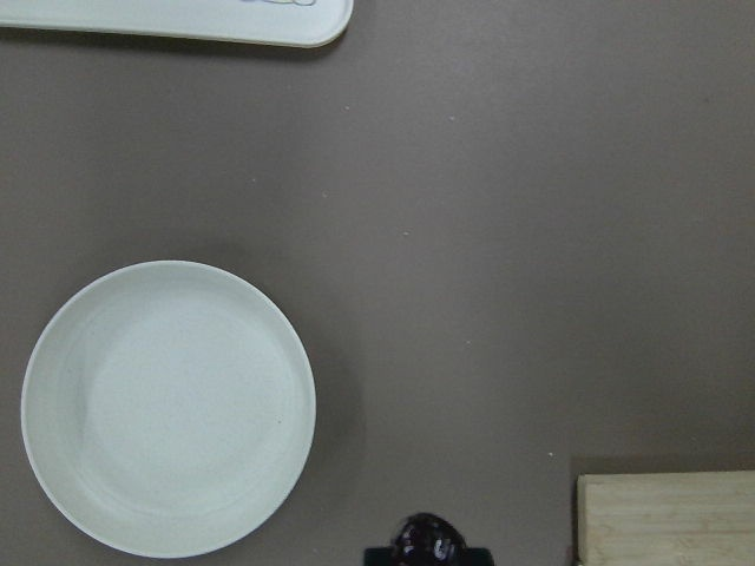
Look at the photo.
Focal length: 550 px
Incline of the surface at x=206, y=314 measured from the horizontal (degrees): 3
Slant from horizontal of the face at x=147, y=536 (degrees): 52
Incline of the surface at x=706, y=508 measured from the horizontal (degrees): 1
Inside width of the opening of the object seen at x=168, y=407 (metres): 0.190
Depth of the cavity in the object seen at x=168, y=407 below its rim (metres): 0.025
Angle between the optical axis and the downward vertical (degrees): 3
